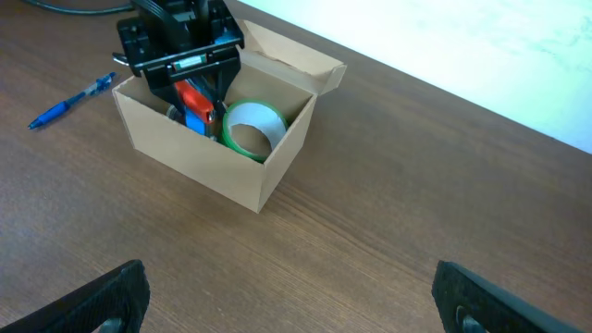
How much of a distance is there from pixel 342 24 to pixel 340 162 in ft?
1.115

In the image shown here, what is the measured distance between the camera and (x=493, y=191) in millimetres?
468

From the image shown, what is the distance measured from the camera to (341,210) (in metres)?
0.401

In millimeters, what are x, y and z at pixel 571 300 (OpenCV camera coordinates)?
(353, 171, 379)

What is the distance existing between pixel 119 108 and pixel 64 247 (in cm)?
16.0

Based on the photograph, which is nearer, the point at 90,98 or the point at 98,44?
the point at 90,98

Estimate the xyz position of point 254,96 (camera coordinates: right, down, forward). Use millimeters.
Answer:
(-54, -96, 422)

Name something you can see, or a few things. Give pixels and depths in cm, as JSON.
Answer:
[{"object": "blue pen", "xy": [68, 102], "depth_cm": 42.2}]

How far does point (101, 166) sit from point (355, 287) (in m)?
0.347

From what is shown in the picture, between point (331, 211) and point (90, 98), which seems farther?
point (90, 98)

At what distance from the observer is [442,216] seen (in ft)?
1.385

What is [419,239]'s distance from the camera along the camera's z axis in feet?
1.296

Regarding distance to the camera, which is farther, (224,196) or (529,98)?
(529,98)

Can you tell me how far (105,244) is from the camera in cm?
32.4

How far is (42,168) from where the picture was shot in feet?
1.194

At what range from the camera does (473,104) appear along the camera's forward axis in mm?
602

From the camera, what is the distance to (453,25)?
21.06 inches

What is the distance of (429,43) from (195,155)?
49.2 centimetres
